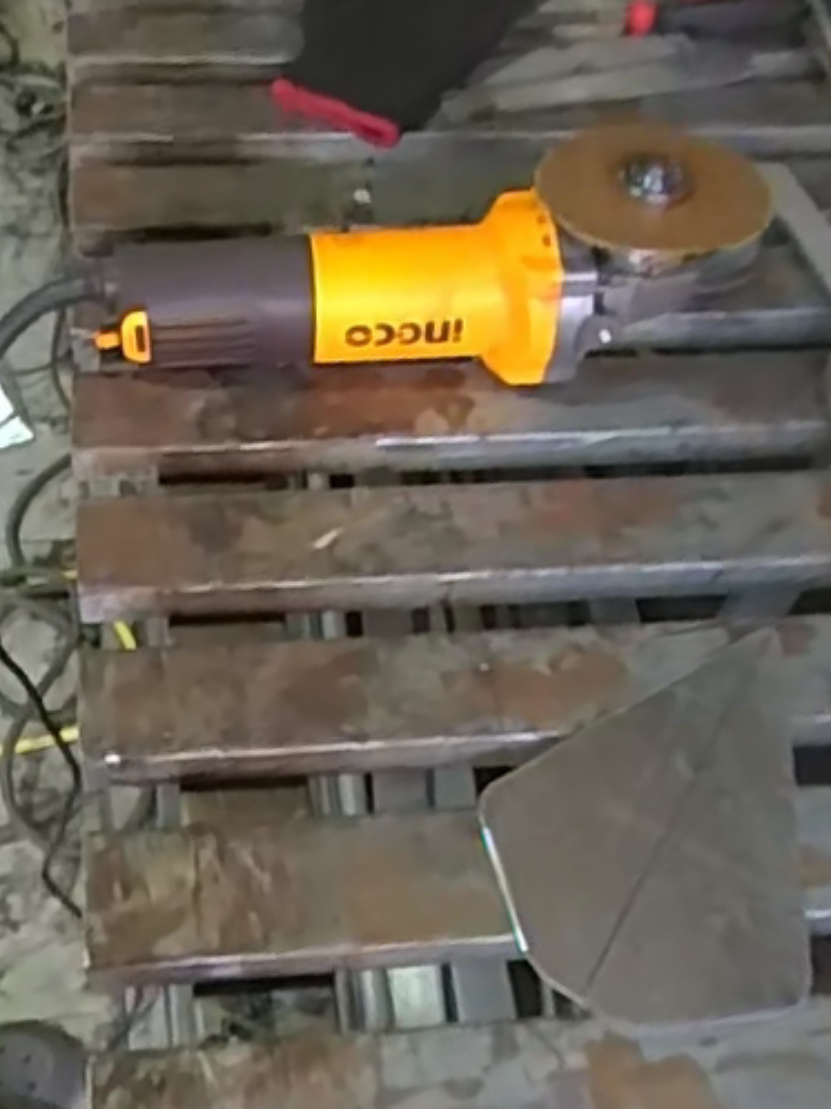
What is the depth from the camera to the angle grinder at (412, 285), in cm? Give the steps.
Opposite edges: (103, 354), (767, 187)
Physical size across the view ≈ 30.8 cm
Size in pixels = √((767 − 103)² + (354 − 187)²) = 685 px
Focal length ≈ 1240 px
Distance from the camera = focal length × physical size ÷ size in pixels = 1240 × 30.8 ÷ 685 = 55.8 cm
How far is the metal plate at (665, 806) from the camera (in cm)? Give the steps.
Opposite edges: (749, 632), (746, 1019)
Physical size across the view ≈ 14.0 cm
Size in pixels = √((749 − 746)² + (1019 − 632)²) = 387 px
Distance from the camera = focal length × physical size ÷ size in pixels = 1240 × 14.0 ÷ 387 = 44.9 cm
